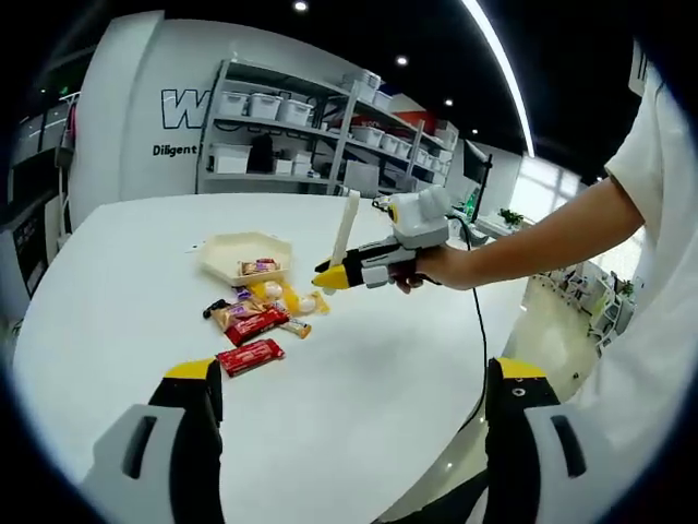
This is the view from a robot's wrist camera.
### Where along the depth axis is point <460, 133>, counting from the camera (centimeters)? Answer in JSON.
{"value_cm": 459.6}

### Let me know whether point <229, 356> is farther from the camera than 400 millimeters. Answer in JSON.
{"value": false}

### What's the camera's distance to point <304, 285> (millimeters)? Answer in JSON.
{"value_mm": 445}

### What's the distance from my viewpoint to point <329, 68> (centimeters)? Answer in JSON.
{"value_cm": 235.0}

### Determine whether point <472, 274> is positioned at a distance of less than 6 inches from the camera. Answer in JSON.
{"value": false}

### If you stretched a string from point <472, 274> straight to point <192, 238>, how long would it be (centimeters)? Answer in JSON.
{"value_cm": 62.1}

